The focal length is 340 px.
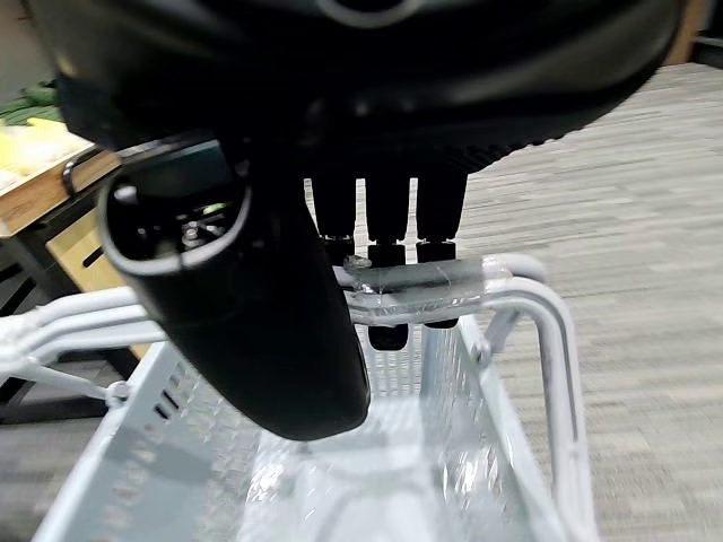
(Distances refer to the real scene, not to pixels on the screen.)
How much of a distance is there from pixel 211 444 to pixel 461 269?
312 mm

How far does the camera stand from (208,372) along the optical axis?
67mm

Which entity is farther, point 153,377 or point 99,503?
point 153,377

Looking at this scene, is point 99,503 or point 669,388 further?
point 669,388

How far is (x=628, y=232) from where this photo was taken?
118.3 centimetres

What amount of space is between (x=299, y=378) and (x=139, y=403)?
0.794ft

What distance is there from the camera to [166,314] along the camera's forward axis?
5.8 centimetres

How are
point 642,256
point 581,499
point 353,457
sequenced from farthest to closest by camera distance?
point 642,256 > point 353,457 > point 581,499

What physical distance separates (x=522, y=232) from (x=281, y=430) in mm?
1370

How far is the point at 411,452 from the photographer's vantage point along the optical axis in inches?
16.10

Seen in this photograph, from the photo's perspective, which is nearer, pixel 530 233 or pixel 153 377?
pixel 153 377

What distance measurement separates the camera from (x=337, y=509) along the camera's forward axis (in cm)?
37.1

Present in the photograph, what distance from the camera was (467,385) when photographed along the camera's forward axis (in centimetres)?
27.0

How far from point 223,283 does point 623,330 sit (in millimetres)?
1079

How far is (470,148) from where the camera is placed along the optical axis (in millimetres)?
62

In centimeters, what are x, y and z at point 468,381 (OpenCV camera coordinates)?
(8.4, 7.8, 26.5)

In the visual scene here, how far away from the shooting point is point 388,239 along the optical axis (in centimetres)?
10.9

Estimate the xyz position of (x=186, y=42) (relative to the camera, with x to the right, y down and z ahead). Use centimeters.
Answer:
(-2.2, -3.0, 4.2)

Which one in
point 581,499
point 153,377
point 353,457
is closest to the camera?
point 581,499

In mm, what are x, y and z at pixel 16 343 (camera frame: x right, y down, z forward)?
(-140, 25, 136)

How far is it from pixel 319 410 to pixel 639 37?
0.292 feet

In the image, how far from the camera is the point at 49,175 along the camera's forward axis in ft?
2.187

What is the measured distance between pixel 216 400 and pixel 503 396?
267mm
